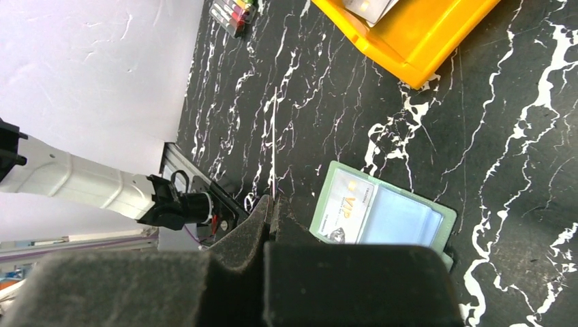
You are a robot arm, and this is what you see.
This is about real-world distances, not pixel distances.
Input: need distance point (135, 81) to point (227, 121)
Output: About 0.309 meters
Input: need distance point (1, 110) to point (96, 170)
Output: About 0.356 meters
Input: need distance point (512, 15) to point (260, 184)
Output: About 0.384 meters
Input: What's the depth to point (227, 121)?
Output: About 0.593 meters
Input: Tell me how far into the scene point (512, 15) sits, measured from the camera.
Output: About 0.250 meters
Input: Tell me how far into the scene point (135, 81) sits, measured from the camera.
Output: About 0.722 meters
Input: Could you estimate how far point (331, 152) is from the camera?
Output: About 0.390 meters
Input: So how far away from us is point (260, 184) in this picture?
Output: About 0.503 meters
